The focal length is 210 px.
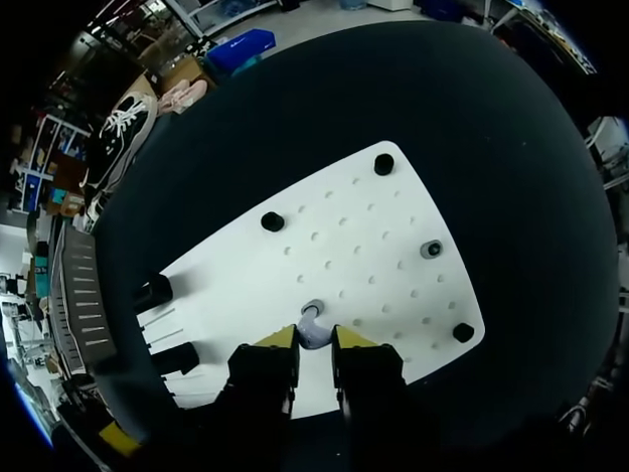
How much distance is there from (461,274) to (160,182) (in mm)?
290

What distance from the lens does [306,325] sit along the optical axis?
101 millimetres

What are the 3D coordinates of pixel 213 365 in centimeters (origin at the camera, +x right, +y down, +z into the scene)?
(-8.4, 10.7, 13.8)

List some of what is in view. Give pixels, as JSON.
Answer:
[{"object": "small pale earbud", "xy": [313, 326]}]

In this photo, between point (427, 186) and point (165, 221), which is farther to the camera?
point (165, 221)

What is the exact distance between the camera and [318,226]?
135mm

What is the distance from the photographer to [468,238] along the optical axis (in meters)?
0.119

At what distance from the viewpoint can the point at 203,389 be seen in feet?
0.450

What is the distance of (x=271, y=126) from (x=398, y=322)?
17.9cm

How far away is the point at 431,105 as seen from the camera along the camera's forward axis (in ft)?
0.449

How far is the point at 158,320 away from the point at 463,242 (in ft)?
0.889

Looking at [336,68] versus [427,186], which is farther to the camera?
[336,68]

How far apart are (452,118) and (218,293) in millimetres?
237

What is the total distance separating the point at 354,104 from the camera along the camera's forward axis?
150 mm

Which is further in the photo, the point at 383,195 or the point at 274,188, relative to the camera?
the point at 274,188

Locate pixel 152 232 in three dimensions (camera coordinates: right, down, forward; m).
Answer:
(-0.173, -0.006, 0.179)

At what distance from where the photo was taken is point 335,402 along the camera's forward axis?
11.6 centimetres

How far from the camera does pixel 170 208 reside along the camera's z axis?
0.176m
